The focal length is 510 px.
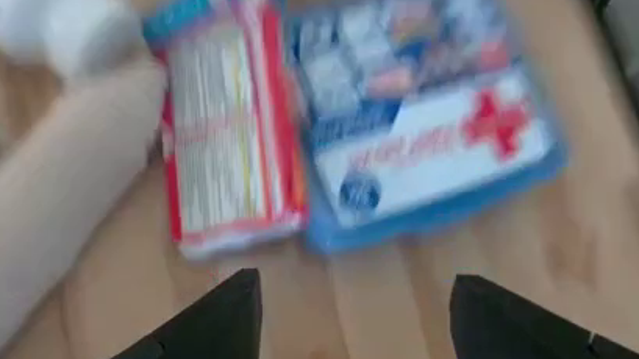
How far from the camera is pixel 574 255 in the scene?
33.9cm

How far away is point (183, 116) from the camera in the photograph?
0.28 m

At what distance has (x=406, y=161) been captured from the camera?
0.933 feet

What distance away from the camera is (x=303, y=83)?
287mm

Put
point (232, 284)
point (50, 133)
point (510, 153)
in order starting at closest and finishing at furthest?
1. point (232, 284)
2. point (50, 133)
3. point (510, 153)

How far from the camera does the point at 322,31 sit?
0.990 ft

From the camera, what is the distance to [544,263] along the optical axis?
333 millimetres

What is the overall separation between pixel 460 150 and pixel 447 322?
104mm

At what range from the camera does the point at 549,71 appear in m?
0.39

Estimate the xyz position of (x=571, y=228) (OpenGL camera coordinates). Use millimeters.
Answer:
(172, -34, -346)

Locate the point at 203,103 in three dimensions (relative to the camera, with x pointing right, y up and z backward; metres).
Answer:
(-0.062, 0.041, -0.273)

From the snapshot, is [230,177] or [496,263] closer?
[230,177]

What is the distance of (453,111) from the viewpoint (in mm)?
301

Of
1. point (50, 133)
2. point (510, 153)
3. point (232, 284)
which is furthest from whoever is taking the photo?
point (510, 153)

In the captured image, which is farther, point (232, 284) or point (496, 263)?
point (496, 263)

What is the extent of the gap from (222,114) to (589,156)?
26.7 centimetres

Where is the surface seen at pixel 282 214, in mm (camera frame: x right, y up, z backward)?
(-18, -17, -241)

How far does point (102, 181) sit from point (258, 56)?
101 mm

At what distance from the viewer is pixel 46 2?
0.25 m

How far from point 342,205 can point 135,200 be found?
0.394 feet

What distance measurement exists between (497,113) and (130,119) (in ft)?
0.69

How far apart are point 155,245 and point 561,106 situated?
0.30m
